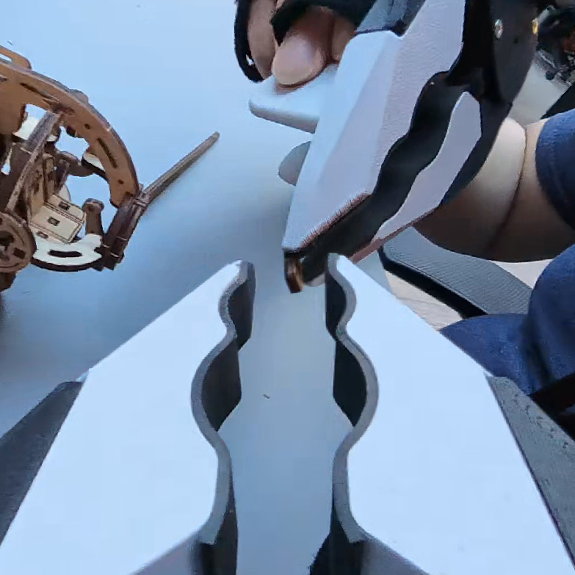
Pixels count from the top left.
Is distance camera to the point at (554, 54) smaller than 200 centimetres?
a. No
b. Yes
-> a
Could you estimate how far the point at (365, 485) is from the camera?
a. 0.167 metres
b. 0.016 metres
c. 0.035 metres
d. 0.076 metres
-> d
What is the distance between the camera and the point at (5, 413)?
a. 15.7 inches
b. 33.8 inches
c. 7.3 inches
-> c
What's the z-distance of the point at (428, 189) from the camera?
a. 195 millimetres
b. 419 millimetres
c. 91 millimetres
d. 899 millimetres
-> a
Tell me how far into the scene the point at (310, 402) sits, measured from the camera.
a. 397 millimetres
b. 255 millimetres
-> b
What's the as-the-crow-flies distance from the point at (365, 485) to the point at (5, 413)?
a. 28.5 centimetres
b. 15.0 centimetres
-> b
